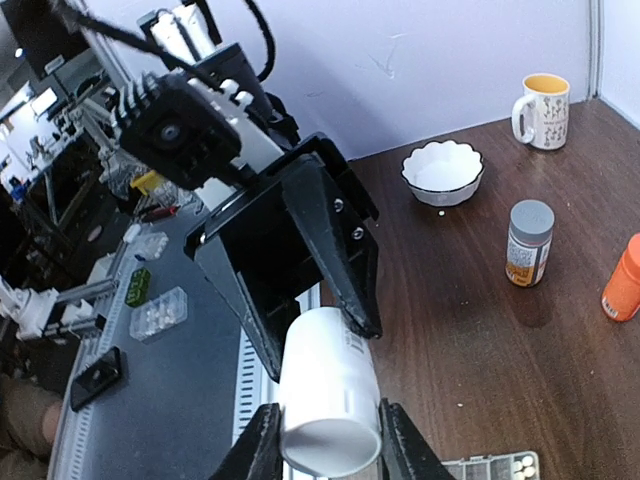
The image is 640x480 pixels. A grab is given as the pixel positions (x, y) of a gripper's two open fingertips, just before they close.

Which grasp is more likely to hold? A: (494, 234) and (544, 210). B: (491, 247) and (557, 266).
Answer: A

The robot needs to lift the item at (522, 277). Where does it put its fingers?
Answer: [[501, 229], [559, 240]]

